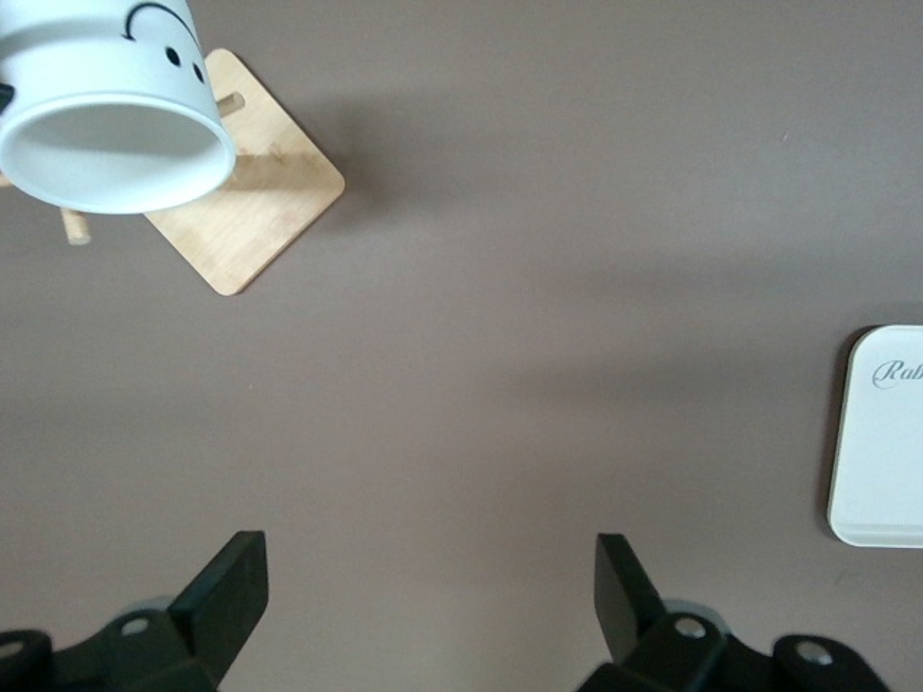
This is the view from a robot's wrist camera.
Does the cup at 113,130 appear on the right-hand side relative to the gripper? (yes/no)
No.
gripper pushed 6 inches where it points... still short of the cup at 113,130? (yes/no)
No.
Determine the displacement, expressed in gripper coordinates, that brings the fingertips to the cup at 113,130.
Left: 6.2 inches, up: 6.3 inches, forward: 4.5 inches.
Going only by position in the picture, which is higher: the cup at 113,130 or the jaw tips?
The cup at 113,130.
